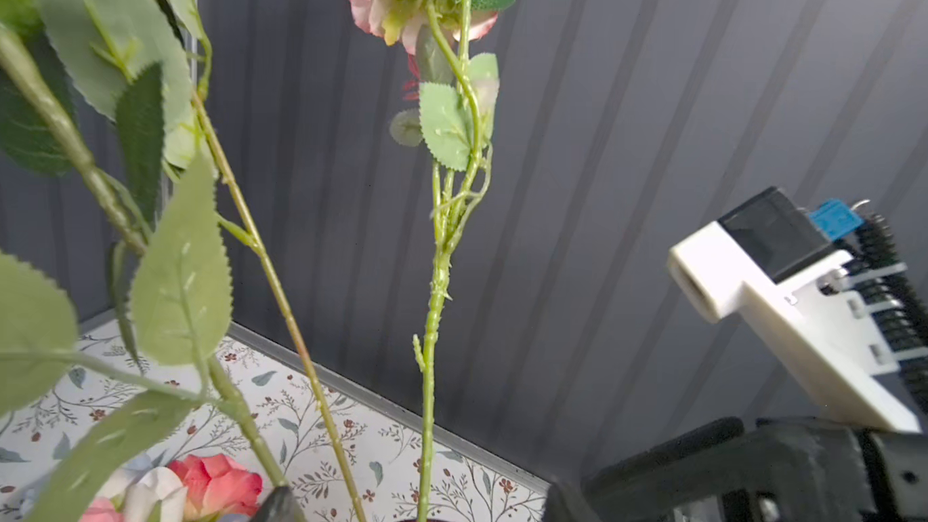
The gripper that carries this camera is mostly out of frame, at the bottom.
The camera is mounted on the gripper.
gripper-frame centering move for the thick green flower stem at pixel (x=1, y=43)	left by 9.9 cm, then up by 8.0 cm
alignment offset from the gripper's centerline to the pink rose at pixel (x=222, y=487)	left by 15.9 cm, then down by 24.3 cm
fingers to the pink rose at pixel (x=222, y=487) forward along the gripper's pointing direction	19.3 cm
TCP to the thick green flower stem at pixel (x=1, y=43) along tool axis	5.8 cm
